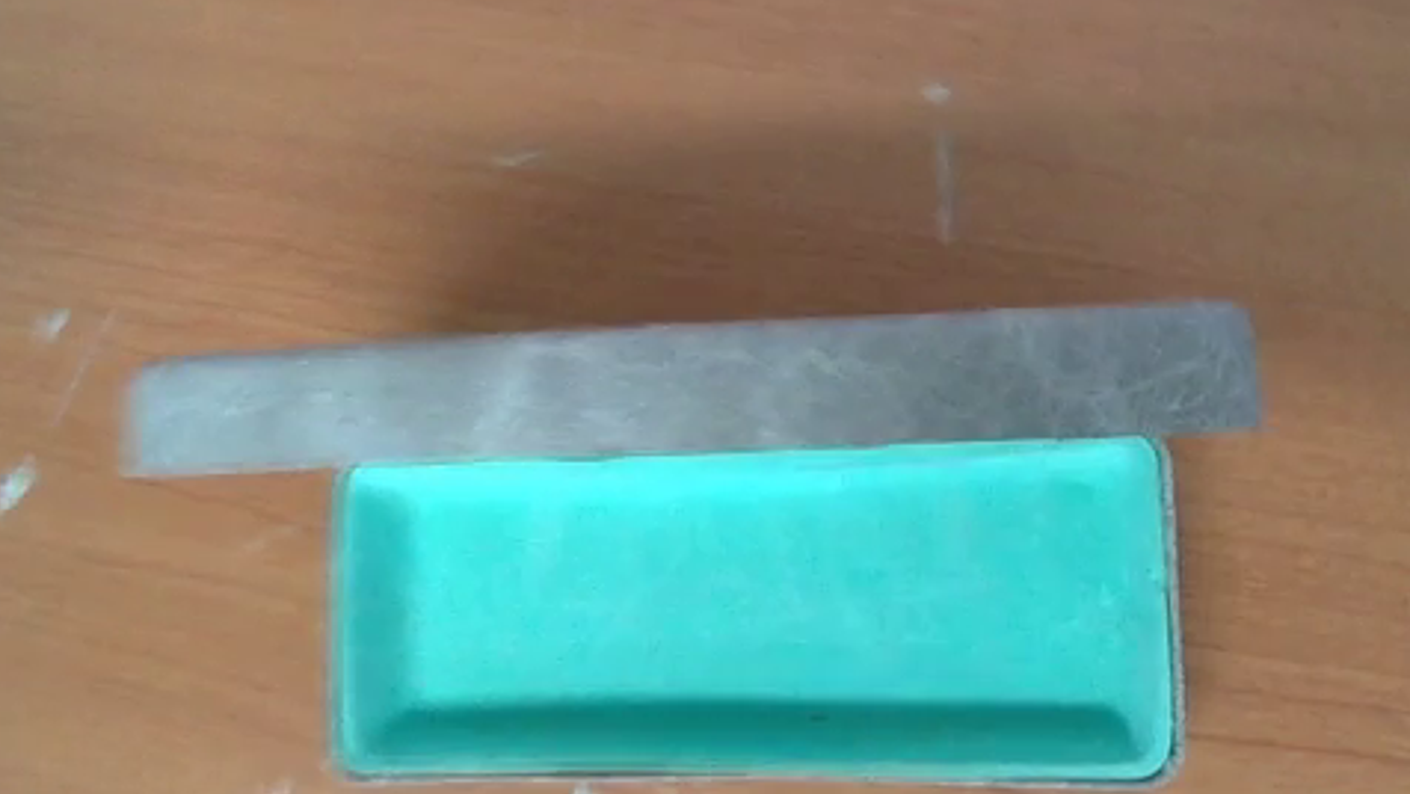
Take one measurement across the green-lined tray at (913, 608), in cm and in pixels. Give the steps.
Physical size ≈ 16.5 cm
Edges: (336, 611), (1174, 611)
Size in pixels = 1174 - 336 = 838 px
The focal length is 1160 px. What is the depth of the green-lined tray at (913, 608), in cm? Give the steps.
Depth = focal length * physical size / size in pixels = 1160 * 16.5 / 838 = 22.8 cm
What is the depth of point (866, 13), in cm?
24.0
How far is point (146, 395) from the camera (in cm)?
16.7
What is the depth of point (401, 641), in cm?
24.0
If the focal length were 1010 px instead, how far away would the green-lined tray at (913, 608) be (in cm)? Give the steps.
Depth = focal length * physical size / size in pixels = 1010 * 16.5 / 838 = 19.9 cm
